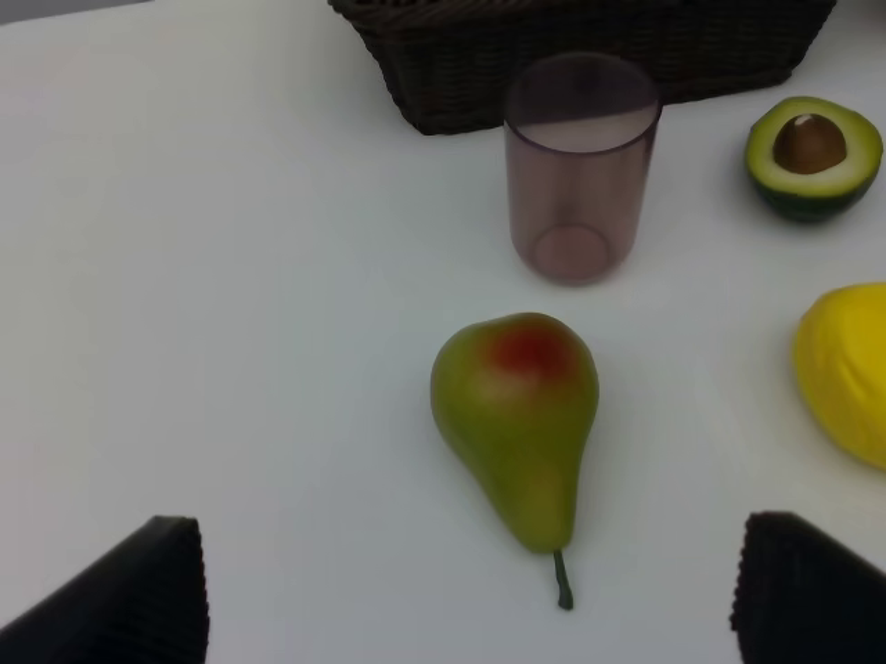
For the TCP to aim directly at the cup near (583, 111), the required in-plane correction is 6.0 cm right and 1.9 cm up.
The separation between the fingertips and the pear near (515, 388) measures 21.2 cm.
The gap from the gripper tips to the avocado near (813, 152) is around 36.1 cm.
